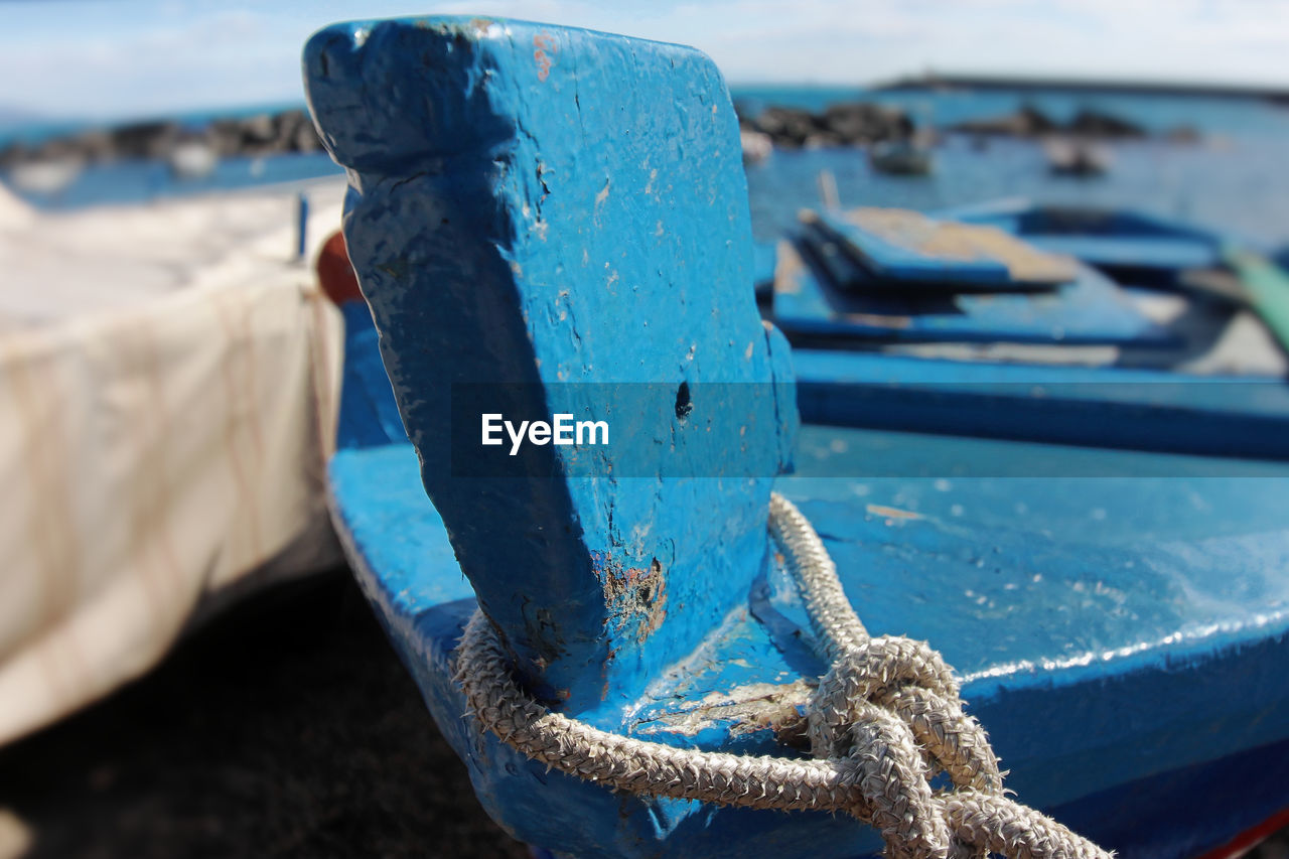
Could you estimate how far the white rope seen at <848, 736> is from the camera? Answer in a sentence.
The range from the camera to the white rope seen at <848, 736> is 47.5 cm.

